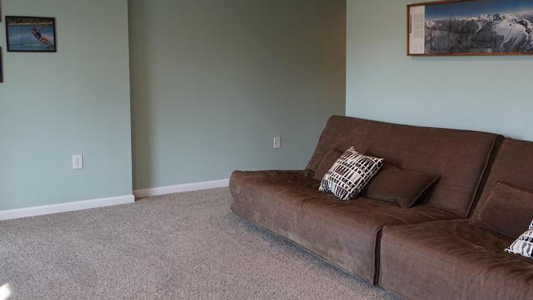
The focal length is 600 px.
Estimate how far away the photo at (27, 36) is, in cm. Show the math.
Edges: (5, 34), (56, 34)
Real size ≈ 43.0 cm
Size in pixels = 56 - 5 = 51 px
Distance = focal length * real size / size in pixels = 600 * 43.0 / 51 = 505.9 cm
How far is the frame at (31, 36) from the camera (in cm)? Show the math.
Edges: (5, 34), (56, 34)
Real size ≈ 42.8 cm
Size in pixels = 56 - 5 = 51 px
Distance = focal length * real size / size in pixels = 600 * 42.8 / 51 = 503.5 cm
